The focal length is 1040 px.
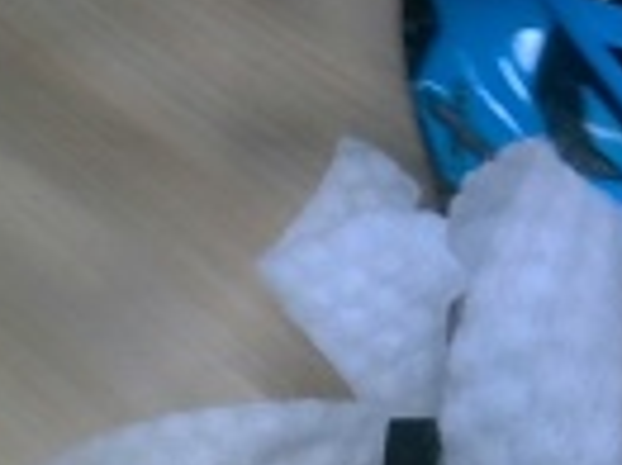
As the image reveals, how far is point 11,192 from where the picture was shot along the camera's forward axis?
15.2 centimetres

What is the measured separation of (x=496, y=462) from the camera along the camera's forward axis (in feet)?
0.239

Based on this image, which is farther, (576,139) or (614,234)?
(576,139)

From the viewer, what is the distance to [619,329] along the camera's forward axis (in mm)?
81

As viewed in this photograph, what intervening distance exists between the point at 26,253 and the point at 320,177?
0.041 meters

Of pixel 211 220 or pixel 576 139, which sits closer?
pixel 576 139

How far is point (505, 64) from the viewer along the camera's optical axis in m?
0.112

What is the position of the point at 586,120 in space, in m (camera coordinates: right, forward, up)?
(0.030, 0.110, 0.012)

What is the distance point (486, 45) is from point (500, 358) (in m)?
0.047

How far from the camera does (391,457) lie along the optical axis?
8.0 cm

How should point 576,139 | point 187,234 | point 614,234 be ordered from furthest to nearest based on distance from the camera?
point 187,234 → point 576,139 → point 614,234

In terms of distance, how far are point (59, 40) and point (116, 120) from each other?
21 mm

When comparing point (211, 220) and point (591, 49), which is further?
point (211, 220)

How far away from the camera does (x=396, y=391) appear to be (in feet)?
0.300

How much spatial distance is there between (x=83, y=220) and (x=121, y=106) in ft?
0.063

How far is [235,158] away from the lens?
0.473 feet

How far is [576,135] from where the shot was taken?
109 millimetres

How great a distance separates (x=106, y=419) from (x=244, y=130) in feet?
0.144

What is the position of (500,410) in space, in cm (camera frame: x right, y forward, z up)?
(1.4, 7.5, -1.3)

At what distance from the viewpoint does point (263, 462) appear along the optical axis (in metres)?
0.090

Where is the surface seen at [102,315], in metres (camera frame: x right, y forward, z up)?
(-0.026, 0.136, -0.011)

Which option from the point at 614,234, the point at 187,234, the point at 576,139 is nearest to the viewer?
the point at 614,234

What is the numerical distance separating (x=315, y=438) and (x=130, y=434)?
0.017 metres
